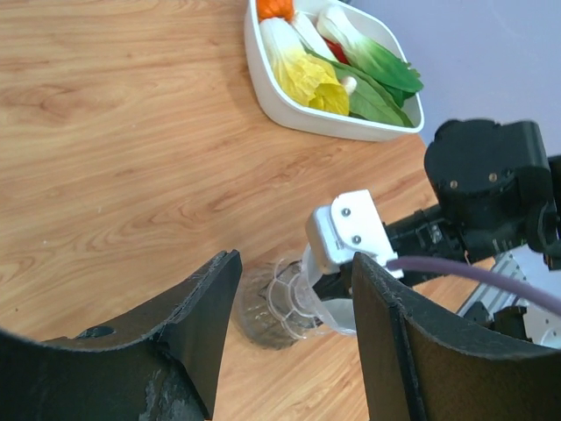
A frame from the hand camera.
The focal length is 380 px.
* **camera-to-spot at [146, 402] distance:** 6 cm
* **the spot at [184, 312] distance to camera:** 9 cm
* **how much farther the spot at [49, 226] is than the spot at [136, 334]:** 34 cm
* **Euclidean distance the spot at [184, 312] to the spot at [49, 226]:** 39 cm
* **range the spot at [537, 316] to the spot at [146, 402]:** 62 cm
